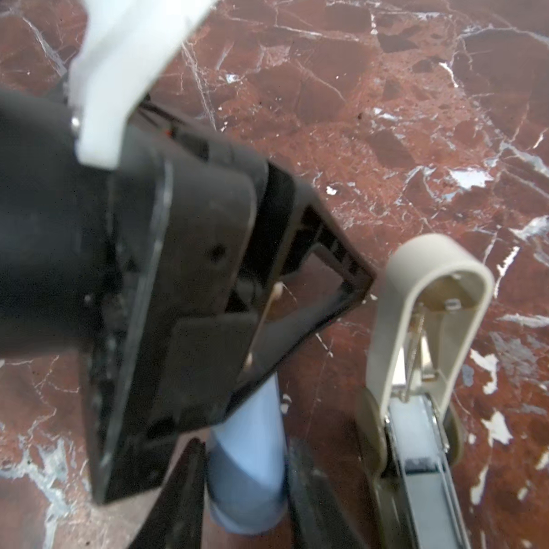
How far left or right should I steer the arm to line up with the beige stapler at (x=430, y=304)? A rough figure will do.
Answer: About 6 centimeters right, I think.
Is the gripper going to be short of the beige stapler at (x=430, y=304) even after moving 4 centimeters in the direction it points? Write 1 for yes and 0 for no.
Answer: 0
Check the wrist cam and decide if the hand goes up or down to aim at the beige stapler at (x=430, y=304).
Answer: The answer is up.
From the camera, how far is the light blue stapler at (x=250, y=428)? A rough figure will do.
Answer: 10 centimeters.
